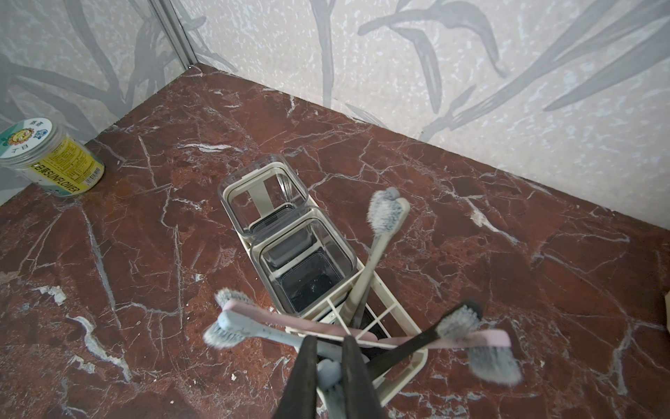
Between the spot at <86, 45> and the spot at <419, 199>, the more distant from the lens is the spot at <86, 45>.
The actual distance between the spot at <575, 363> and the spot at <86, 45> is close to 86.1 cm.
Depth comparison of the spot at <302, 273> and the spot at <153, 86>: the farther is the spot at <153, 86>.
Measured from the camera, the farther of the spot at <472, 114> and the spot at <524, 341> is the spot at <472, 114>.
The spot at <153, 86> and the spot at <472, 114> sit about 68.2 cm from each other.
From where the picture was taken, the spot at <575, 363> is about 25.0 cm away.
